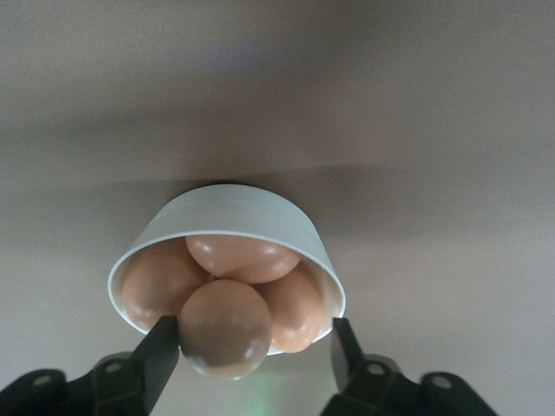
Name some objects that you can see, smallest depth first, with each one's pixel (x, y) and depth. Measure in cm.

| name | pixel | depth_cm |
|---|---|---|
| brown egg | [225, 327] | 13.1 |
| white bowl | [238, 210] | 15.0 |
| brown egg | [248, 260] | 15.3 |
| brown egg | [160, 277] | 16.2 |
| brown egg | [295, 302] | 17.6 |

